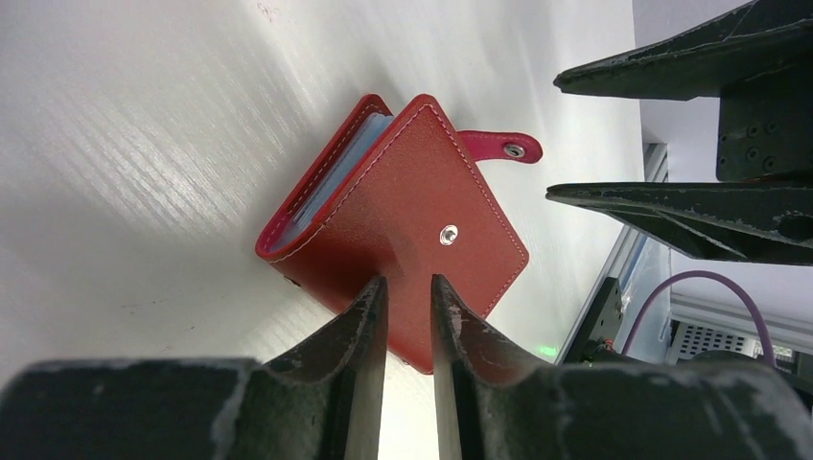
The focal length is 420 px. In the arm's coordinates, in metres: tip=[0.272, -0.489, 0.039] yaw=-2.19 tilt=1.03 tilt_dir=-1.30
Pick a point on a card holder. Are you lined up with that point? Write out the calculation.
Card holder: pixel (398, 217)
Going straight down, the gripper lands at: (397, 280)
Offset right in the picture ≈ -0.002 m
Offset up in the picture ≈ 0.024 m
Picture right, in the arm's axes = (cos(yaw), sin(yaw)) = (cos(-2.19), sin(-2.19)) = (-0.580, -0.814)
Picture up, in the arm's axes = (-sin(yaw), cos(yaw)) = (0.814, -0.580)
Move = offset right · picture right + offset up · picture up = -0.002 · (-0.580, -0.814) + 0.024 · (0.814, -0.580) = (0.021, -0.012) m
New position = tip + move = (0.272, -0.489) + (0.021, -0.012) = (0.293, -0.501) m
Distance to move = √(0.021² + (-0.012)²) = 0.024 m
Lined up (within 0.02 m)? 0.024 ≥ 0.02, so no
